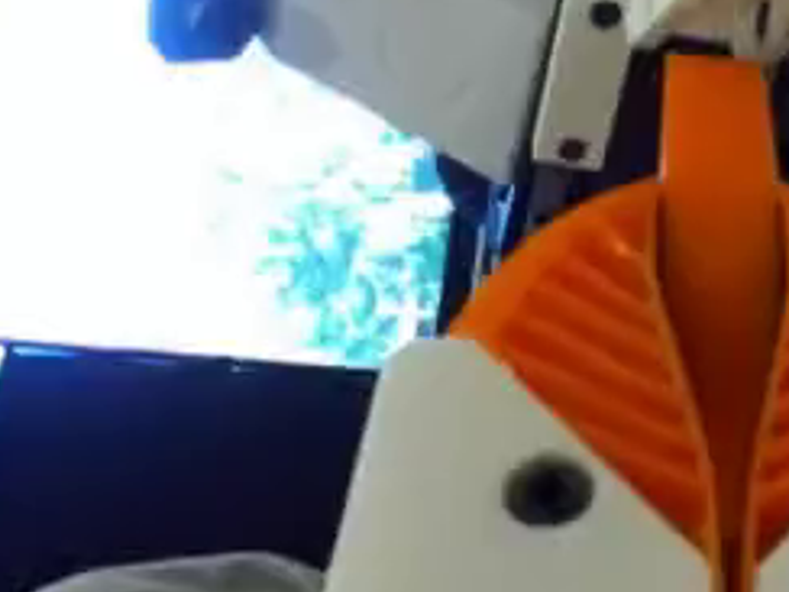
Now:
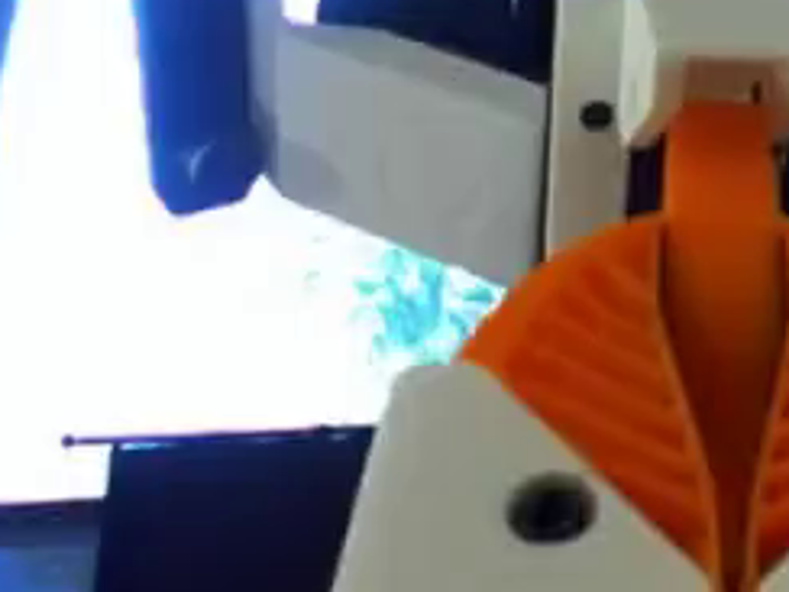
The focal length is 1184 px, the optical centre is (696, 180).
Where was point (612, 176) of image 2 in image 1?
[612, 72]
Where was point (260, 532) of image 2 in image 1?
[151, 449]
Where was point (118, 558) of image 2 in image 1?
out of view
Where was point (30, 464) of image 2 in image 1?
out of view
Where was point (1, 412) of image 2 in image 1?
out of view
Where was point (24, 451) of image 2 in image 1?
out of view
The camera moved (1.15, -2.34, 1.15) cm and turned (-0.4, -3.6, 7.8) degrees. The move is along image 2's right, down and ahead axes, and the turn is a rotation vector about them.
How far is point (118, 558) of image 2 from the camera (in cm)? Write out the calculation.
In image 1: out of view, so can't triangulate
Depth ~ 93.2 cm
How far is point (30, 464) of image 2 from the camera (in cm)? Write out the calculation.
In image 1: out of view, so can't triangulate
Depth ~ 131.3 cm
